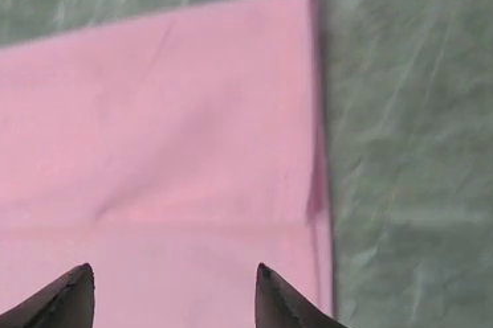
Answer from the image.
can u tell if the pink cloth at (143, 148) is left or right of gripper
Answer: Left
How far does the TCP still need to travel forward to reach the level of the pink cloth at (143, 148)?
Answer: 128 millimetres
